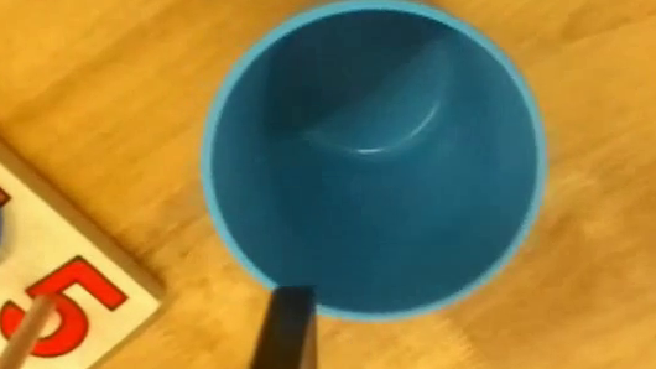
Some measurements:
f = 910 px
Q: distance between the blue cup seen at (375, 160) and point (322, 302)? Roughly is fine.
3 inches
What's the depth to the blue cup seen at (375, 160)? Roughly is fine.
11 inches
Is the camera more than 20 inches away from point (573, 341)?
No
Checking: how far is point (5, 198) from my camera right now? Roughly is fine.
11 inches
How far away does point (172, 204) sit from the point where this was shot? Roughly is fine.
12 inches
Range to point (532, 244)? Roughly is fine.
12 inches
Based on this photo, what's the distance between point (441, 150) and point (467, 320)? Roughly is fine.
3 inches
